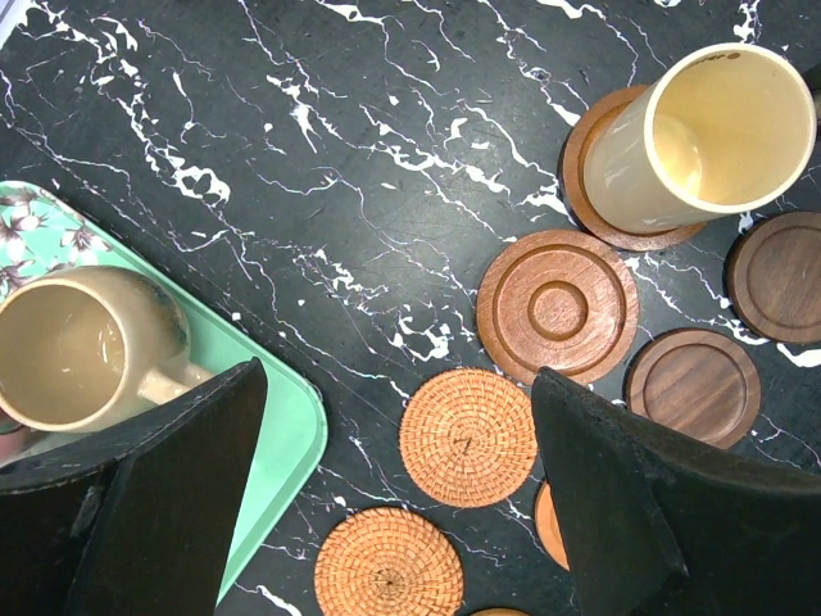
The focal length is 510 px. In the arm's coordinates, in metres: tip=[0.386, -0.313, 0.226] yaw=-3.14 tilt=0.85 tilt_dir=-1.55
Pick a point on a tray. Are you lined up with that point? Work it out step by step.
Tray: at (44, 236)
Going straight down, the gripper lands at: (407, 331)
Error right in the picture ≈ -0.266 m
Error up in the picture ≈ 0.066 m
Picture right, in the arm's axes = (cos(yaw), sin(yaw)) = (cos(-3.14), sin(-3.14)) = (-1.000, -0.002)
Picture up, in the arm's axes = (-sin(yaw), cos(yaw)) = (0.002, -1.000)
Move = error right × picture right + error up × picture up = -0.266 × (-1.000, -0.002) + 0.066 × (0.002, -1.000) = (0.266, -0.065) m
Goal = tip + move = (0.386, -0.313) + (0.266, -0.065) = (0.652, -0.378) m
Distance to move = √(0.266² + (-0.065)²) = 0.274 m
Lined up (within 0.02 m)? 0.274 ≥ 0.02, so no
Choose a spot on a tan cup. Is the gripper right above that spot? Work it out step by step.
Tan cup: at (716, 137)
Going straight down, the gripper lands at: (407, 331)
Error right in the picture ≈ 0.188 m
Error up in the picture ≈ 0.123 m
Picture right, in the arm's axes = (cos(yaw), sin(yaw)) = (cos(-3.14), sin(-3.14)) = (-1.000, -0.002)
Picture up, in the arm's axes = (-sin(yaw), cos(yaw)) = (0.002, -1.000)
Move = error right × picture right + error up × picture up = 0.188 × (-1.000, -0.002) + 0.123 × (0.002, -1.000) = (-0.188, -0.123) m
Goal = tip + move = (0.386, -0.313) + (-0.188, -0.123) = (0.198, -0.436) m
Distance to move = √((-0.188)² + (-0.123)²) = 0.225 m
Lined up (within 0.02 m)? 0.225 ≥ 0.02, so no
